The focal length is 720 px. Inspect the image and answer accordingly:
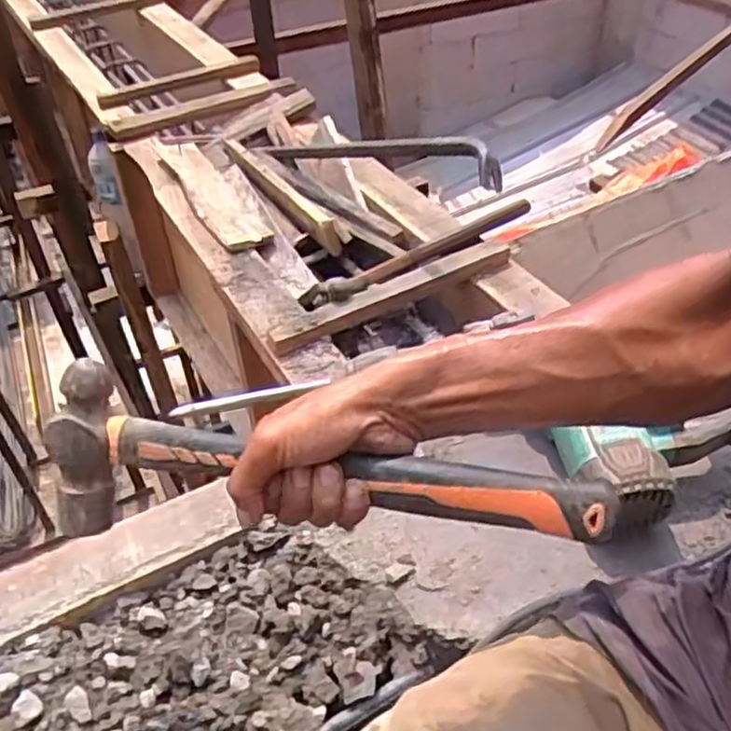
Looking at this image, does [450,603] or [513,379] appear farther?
[450,603]

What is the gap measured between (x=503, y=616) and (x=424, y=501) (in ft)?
0.643

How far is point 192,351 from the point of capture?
4.429ft

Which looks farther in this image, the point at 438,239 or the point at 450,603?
the point at 438,239

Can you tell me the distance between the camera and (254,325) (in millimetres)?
837

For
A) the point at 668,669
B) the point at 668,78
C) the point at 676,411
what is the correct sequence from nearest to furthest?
the point at 668,669 → the point at 676,411 → the point at 668,78

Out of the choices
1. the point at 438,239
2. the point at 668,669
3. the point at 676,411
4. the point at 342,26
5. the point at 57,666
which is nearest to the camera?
the point at 668,669

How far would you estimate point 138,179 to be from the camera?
1.232 m

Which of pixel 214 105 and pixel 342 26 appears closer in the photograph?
pixel 214 105

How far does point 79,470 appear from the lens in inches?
18.60

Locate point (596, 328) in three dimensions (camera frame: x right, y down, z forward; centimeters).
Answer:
(13.7, -2.2, 42.5)

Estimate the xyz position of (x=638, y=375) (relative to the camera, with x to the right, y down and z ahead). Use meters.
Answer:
(0.160, 0.006, 0.420)

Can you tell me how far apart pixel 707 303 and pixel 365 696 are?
1.260 feet

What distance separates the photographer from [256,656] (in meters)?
0.578

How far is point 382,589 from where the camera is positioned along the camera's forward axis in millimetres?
603

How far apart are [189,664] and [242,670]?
4.2 centimetres

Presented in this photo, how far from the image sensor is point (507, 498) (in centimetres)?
42.1

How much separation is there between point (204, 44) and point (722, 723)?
1.492 metres

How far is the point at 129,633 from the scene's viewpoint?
58.6cm

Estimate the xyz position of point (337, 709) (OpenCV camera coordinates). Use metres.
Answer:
(-0.022, 0.269, 0.561)

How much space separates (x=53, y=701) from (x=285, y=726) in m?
0.179

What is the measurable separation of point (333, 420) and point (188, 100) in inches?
41.72

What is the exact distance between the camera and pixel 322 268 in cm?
96.2
